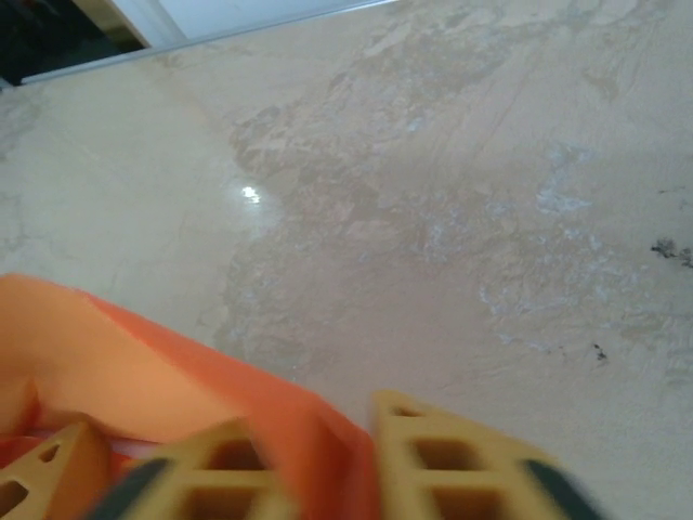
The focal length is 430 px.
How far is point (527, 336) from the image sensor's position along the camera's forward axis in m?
0.24

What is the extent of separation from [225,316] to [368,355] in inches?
4.65

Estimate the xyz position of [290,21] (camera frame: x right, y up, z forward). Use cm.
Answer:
(-5.7, 25.5, 45.7)

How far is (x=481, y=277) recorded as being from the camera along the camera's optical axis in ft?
0.88

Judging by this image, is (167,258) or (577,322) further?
(167,258)

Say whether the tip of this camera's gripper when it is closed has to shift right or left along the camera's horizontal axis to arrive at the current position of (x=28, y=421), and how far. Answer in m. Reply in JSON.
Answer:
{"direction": "left", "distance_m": 0.102}

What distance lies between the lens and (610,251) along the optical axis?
0.817 feet

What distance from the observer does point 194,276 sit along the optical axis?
35.0cm

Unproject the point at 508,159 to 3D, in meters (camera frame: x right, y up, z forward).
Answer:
(0.115, 0.068, 0.296)

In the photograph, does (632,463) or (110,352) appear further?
(632,463)

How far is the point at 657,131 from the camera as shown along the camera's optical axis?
0.27m

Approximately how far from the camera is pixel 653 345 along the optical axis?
0.730 feet

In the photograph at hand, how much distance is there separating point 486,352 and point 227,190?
0.836 ft

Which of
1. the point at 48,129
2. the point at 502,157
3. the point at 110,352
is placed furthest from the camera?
the point at 48,129

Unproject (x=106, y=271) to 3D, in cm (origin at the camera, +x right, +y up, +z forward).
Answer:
(-21.8, -1.3, 38.9)

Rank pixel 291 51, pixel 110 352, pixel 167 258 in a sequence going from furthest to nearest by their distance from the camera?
pixel 291 51 > pixel 167 258 > pixel 110 352

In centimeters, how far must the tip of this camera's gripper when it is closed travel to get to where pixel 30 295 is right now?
8.4

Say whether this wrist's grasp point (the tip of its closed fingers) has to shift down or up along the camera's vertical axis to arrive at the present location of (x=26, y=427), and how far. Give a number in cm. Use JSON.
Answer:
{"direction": "down", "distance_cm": 2.1}

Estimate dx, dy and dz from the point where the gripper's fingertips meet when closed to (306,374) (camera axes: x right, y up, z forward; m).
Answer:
(-0.025, -0.043, 0.188)

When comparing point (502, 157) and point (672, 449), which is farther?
point (502, 157)

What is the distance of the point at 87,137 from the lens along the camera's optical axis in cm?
49.7

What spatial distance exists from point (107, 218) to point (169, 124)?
0.12m

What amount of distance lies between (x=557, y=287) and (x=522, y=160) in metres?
0.09

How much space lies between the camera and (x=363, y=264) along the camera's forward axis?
301 mm

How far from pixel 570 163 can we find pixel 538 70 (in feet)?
0.28

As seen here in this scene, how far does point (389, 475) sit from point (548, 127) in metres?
0.30

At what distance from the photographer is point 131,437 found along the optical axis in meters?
0.12
